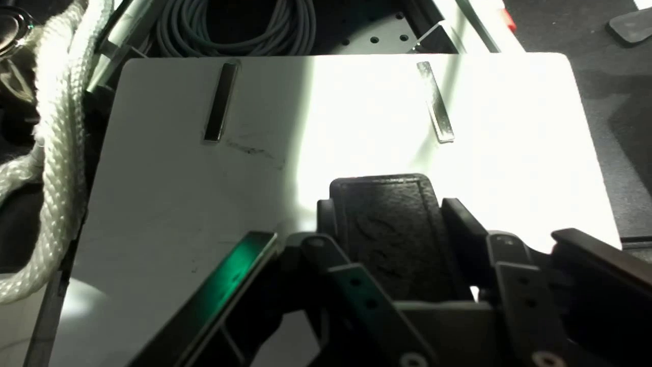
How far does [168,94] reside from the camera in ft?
0.82

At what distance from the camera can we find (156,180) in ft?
0.75

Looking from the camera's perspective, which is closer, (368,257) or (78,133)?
(368,257)

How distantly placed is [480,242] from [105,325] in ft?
0.62

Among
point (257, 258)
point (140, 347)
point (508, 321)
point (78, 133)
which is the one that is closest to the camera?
point (508, 321)

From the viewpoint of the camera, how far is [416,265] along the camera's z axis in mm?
140

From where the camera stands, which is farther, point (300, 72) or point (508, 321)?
point (300, 72)

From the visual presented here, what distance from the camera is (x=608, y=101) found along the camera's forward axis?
301 millimetres

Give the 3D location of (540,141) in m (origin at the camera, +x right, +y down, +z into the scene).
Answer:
(0.128, -0.025, 0.223)

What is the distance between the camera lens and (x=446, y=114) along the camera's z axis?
0.759 feet

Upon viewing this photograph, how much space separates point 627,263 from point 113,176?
252mm

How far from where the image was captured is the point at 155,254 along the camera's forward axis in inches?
8.24

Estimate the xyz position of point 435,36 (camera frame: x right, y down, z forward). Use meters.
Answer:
(0.081, -0.108, 0.273)

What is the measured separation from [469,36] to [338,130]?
122mm

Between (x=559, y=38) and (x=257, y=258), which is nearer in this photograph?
(x=257, y=258)

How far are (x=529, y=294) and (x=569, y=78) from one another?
20.2cm

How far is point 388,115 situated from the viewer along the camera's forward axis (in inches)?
9.28

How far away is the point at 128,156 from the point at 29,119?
0.14 metres

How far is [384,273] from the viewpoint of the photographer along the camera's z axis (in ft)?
0.46

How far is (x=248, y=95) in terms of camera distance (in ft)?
0.81

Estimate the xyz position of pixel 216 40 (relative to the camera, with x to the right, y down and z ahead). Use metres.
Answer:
(-0.094, -0.124, 0.321)

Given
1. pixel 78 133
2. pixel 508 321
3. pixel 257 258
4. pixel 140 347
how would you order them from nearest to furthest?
pixel 508 321 < pixel 257 258 < pixel 140 347 < pixel 78 133

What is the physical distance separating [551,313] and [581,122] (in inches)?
7.31
